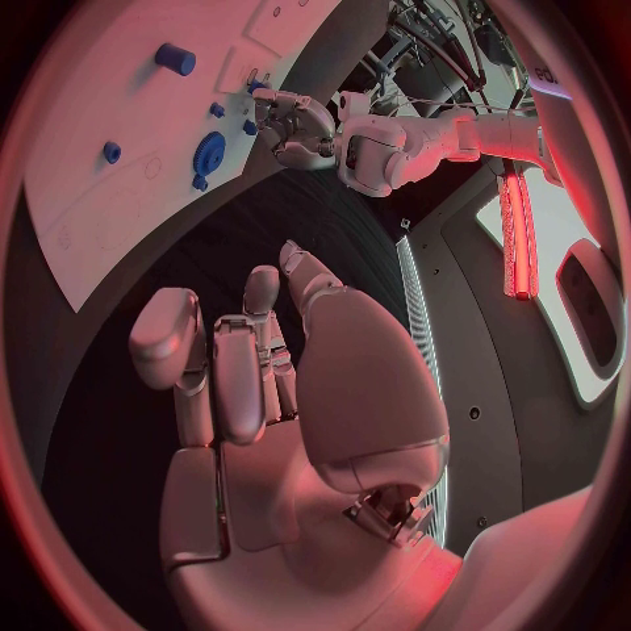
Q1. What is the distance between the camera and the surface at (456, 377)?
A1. Roughly 45.2 in.

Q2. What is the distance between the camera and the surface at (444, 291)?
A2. Roughly 63.2 in.

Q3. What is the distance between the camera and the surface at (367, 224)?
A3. Roughly 88.1 in.

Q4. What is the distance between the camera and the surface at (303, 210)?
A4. Roughly 51.2 in.

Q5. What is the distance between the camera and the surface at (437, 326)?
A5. Roughly 60.3 in.

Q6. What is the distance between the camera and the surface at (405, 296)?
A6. Roughly 85.0 in.

